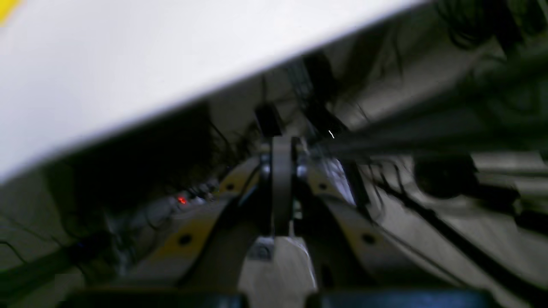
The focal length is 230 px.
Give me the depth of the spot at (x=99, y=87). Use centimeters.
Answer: 13.1
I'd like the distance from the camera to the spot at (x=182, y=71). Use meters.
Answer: 0.129
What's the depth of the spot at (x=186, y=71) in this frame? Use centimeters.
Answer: 12.8
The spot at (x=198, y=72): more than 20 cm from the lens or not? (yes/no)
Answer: No.
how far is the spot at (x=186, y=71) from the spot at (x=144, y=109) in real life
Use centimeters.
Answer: 3.3
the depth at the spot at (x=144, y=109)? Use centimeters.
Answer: 13.2
